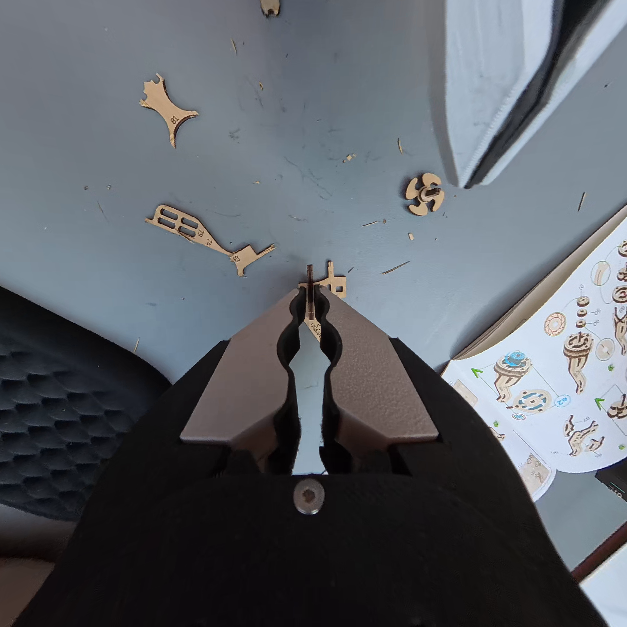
> Which is the far one, the peg at <424, 195> or the surface at <610, 563>?
The surface at <610, 563>.
> how far is it the peg at <424, 195> to the slotted strip at <203, 237>
Around 0.126 meters.
> Tell me which of the surface at <188, 43> and the surface at <487, 212> is more distant from the lens.
The surface at <487, 212>.
> The slotted strip at <203, 237> — depth?
Around 0.148 meters.
> Need depth of the surface at <226, 378> from the camera.
Around 0.080 meters.
> Roughly how far is the surface at <226, 378> from the surface at <610, 563> in the actual scene?
Around 0.399 meters.
> Which is nearer to the camera, would you say: the surface at <83, 109> or the surface at <77, 303>?
The surface at <83, 109>.
